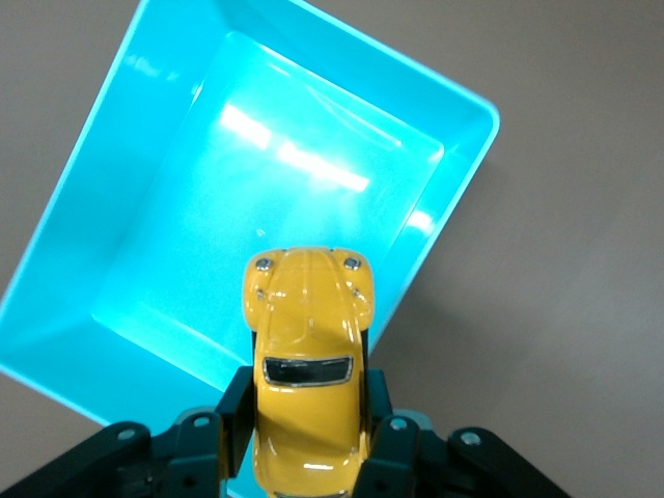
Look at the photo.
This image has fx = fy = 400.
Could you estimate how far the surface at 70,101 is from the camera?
14.3 in
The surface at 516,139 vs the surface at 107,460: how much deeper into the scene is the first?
9.9 in
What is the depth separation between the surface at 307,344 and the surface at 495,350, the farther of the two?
9.2 in
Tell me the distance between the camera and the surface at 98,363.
13.1 in
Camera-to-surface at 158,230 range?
14.7 in
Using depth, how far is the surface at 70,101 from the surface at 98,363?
9.3 in
